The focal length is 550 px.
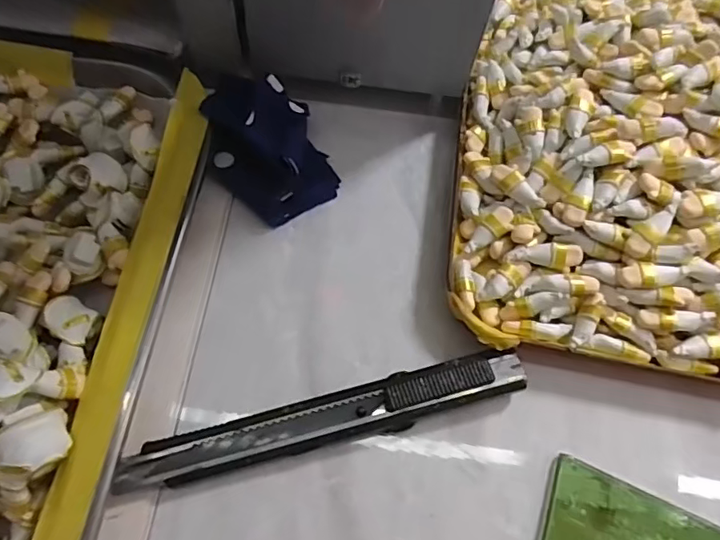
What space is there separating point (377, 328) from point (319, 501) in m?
0.060

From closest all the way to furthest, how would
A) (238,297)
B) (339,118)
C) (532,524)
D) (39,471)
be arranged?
(39,471) → (532,524) → (238,297) → (339,118)

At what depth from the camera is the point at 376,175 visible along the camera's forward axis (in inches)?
8.71

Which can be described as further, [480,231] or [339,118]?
[339,118]

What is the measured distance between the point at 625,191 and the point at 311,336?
4.73 inches

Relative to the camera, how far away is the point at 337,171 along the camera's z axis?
218 millimetres

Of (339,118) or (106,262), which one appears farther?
(339,118)

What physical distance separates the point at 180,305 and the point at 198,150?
57 mm

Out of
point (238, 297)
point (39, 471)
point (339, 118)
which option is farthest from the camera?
point (339, 118)

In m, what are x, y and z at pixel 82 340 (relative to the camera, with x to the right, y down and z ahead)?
(-0.088, 0.022, 0.172)

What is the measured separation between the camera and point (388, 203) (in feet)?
0.709

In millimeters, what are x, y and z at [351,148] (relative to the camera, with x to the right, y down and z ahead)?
(-3, -50, 224)

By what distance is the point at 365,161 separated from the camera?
0.223 meters

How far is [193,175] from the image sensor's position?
0.193 m

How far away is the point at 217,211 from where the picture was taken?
8.16 inches

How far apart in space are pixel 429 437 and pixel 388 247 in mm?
70

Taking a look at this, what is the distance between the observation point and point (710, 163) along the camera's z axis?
0.616ft

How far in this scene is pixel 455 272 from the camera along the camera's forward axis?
19.2 centimetres

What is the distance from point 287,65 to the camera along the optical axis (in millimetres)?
218

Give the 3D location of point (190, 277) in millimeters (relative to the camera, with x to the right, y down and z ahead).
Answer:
(-60, 3, 191)

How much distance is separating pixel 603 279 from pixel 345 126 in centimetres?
11.6

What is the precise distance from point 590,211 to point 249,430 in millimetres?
136

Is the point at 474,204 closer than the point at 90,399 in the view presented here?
No
